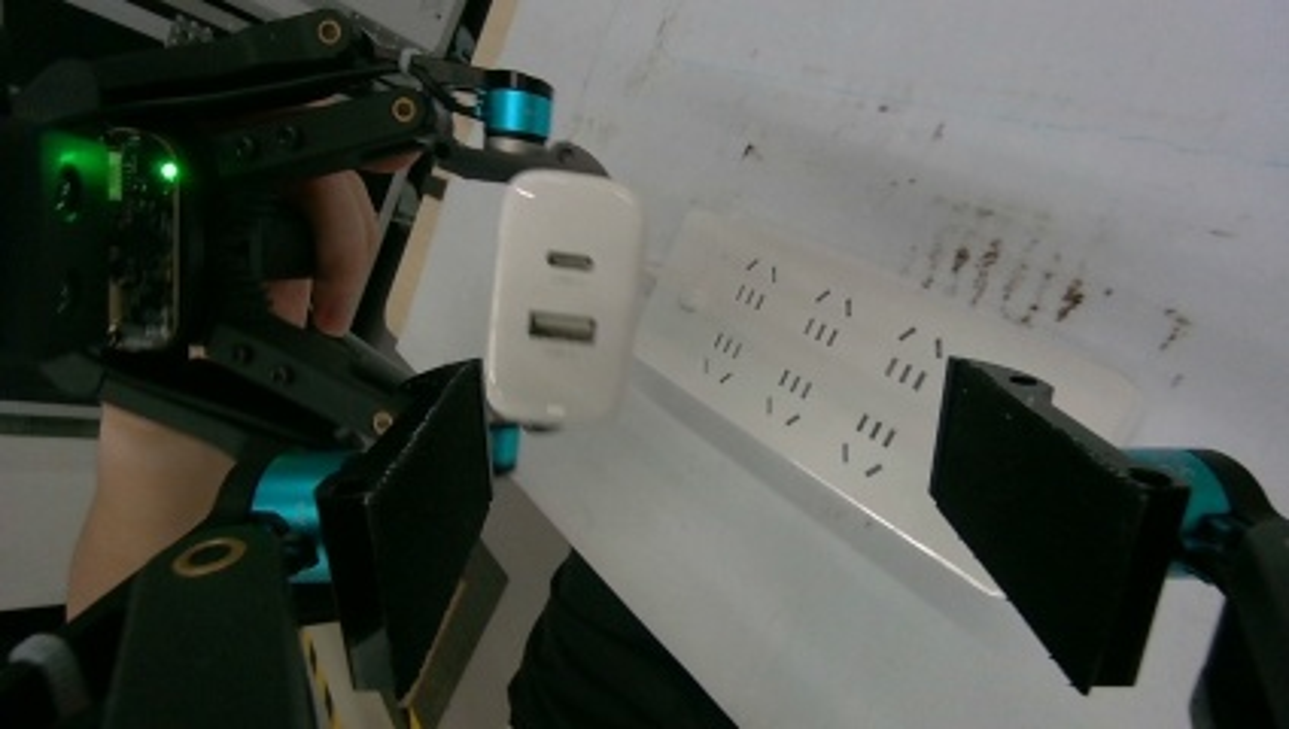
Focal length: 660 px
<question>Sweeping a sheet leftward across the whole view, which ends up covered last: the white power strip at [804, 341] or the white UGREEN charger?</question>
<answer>the white UGREEN charger</answer>
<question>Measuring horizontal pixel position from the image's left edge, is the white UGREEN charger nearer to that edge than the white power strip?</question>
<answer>yes</answer>
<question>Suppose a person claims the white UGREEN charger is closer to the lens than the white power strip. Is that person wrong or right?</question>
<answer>right</answer>
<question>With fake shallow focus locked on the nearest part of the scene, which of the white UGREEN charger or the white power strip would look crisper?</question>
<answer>the white UGREEN charger</answer>
